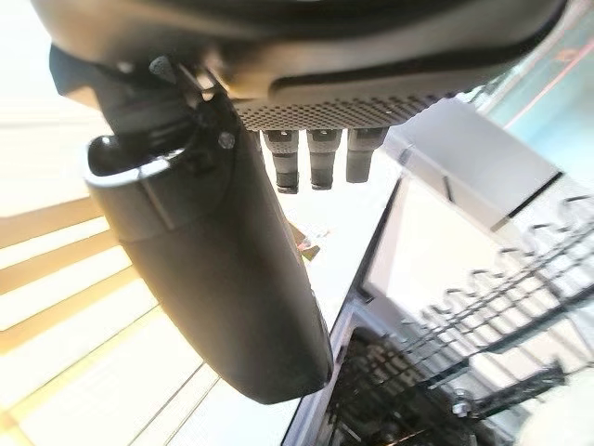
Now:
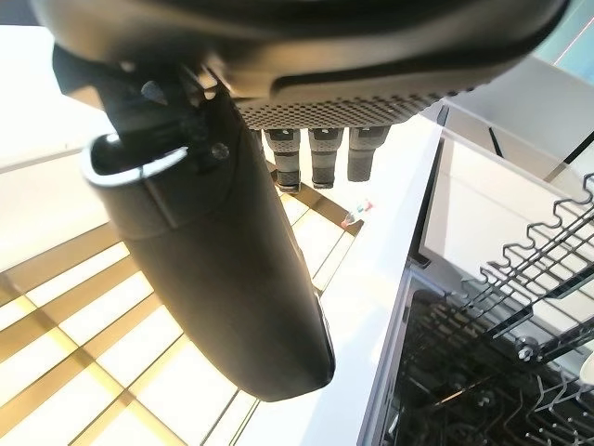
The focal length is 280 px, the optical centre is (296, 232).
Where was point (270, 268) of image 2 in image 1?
on the gripper
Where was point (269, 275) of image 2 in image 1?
on the gripper
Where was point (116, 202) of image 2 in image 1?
on the gripper
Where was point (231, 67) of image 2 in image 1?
on the gripper
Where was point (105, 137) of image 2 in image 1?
on the gripper
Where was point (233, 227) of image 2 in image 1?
on the gripper
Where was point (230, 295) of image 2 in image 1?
on the gripper
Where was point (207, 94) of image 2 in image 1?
on the gripper
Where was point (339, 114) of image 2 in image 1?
on the gripper
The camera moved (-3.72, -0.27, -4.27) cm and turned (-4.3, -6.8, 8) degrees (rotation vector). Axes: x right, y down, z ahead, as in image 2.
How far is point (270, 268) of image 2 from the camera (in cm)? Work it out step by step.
Same point in image 1: it moves with the camera, so can't triangulate
Estimated depth ≈ 7.0 cm
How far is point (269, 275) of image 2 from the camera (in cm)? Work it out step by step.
Same point in image 1: it moves with the camera, so can't triangulate
Estimated depth ≈ 7.0 cm
